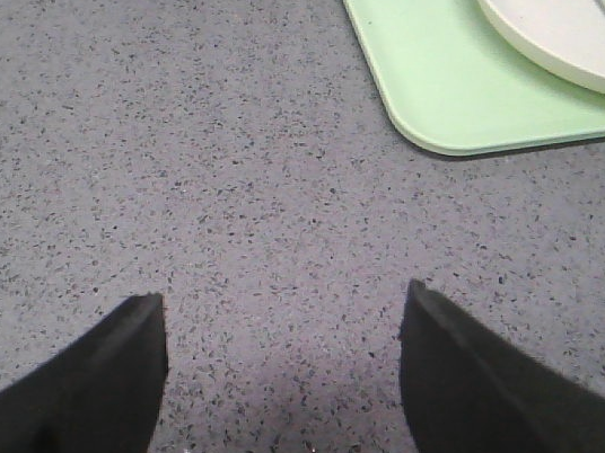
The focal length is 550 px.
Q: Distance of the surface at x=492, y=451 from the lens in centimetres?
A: 8.2
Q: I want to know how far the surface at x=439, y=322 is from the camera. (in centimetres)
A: 10.1
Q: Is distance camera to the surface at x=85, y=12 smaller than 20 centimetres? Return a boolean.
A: False
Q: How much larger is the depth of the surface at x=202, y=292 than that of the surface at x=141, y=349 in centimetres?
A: 14.9
